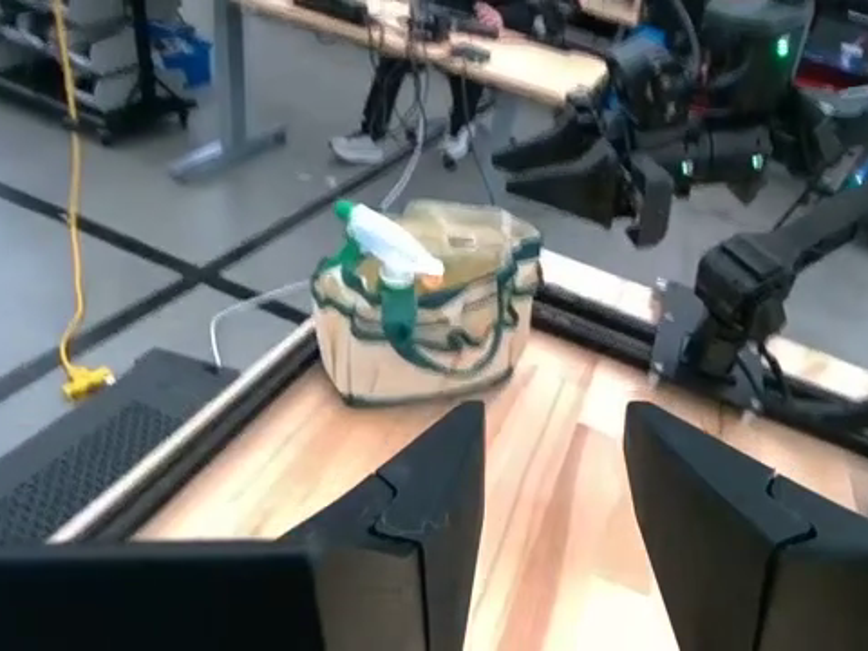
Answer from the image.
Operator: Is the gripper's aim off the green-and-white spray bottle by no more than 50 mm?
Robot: No.
